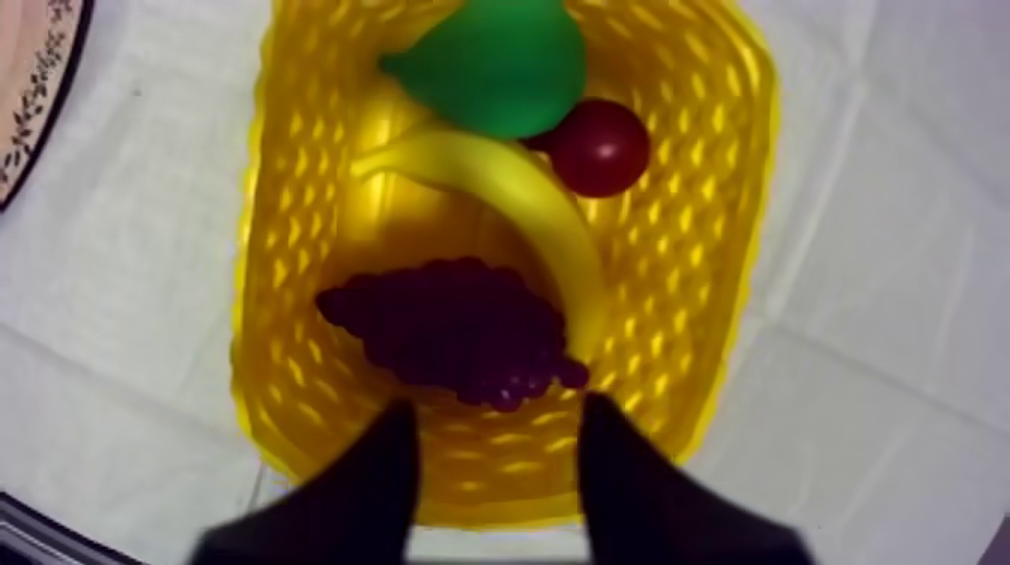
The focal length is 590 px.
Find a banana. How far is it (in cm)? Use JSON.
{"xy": [511, 188], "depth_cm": 24.7}
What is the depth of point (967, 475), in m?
0.40
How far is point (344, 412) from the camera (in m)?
0.23
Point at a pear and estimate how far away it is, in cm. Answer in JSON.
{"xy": [496, 62], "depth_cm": 21.4}
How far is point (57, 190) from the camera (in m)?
0.24
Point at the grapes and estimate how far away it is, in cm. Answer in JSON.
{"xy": [450, 323], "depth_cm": 24.2}
